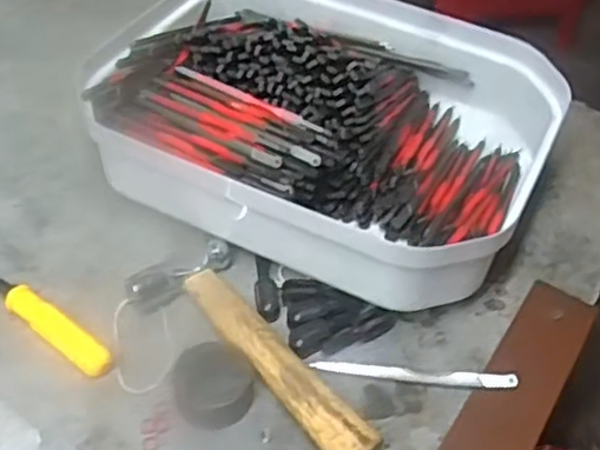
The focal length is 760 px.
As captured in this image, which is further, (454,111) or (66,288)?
(454,111)

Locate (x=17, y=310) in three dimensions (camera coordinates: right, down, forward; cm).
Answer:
(-15.0, 4.5, 40.6)

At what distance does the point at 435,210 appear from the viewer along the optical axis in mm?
470

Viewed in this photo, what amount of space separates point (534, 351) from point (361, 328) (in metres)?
0.094

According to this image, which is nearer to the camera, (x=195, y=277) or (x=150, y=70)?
(x=195, y=277)

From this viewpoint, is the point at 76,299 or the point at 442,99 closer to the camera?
the point at 76,299

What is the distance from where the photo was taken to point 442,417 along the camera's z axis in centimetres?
38.2

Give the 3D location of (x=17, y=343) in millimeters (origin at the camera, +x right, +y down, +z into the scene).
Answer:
(-147, 62, 400)

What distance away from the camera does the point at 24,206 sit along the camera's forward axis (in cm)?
47.0

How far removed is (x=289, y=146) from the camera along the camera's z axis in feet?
1.436

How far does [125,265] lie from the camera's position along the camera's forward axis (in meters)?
0.443

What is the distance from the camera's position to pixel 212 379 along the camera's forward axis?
36.4 centimetres

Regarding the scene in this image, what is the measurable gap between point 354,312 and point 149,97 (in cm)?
17.7

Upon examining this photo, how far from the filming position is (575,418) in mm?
1112

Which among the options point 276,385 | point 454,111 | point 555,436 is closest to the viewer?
point 276,385

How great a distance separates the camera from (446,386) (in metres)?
0.394

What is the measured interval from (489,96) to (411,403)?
0.233 metres

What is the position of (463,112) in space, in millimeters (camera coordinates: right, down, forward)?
(117, -80, 534)

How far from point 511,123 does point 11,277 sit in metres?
0.332

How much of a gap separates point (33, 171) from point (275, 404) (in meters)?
0.230

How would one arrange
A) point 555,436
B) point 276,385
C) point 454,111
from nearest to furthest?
point 276,385 → point 454,111 → point 555,436

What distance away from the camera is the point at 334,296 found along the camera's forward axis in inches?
16.67

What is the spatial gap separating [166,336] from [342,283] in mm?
100
